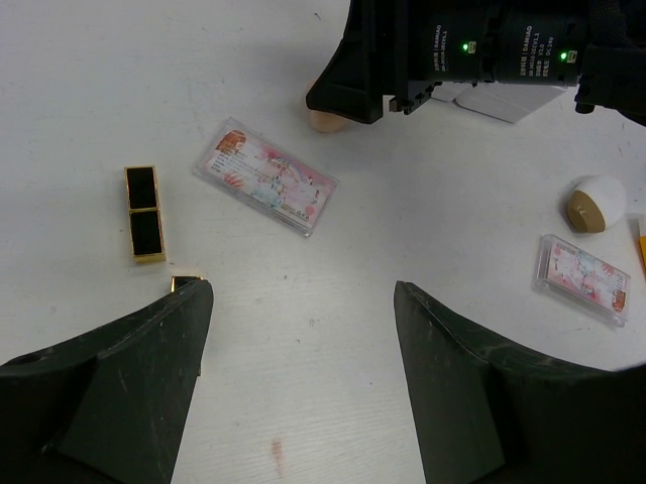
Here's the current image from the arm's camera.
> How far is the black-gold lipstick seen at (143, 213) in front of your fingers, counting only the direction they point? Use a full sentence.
For the fingertips to be even with the black-gold lipstick seen at (143, 213), the arm must advance 13.0 cm.
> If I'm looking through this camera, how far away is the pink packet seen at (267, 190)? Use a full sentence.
The estimated depth of the pink packet seen at (267, 190) from the camera is 34.8 cm.
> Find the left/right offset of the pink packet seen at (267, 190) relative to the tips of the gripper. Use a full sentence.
The TCP must translate sideways to align with the pink packet seen at (267, 190), by 3.8 cm left.
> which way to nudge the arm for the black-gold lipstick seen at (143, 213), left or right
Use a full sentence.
The side of the gripper that the black-gold lipstick seen at (143, 213) is on is the left.
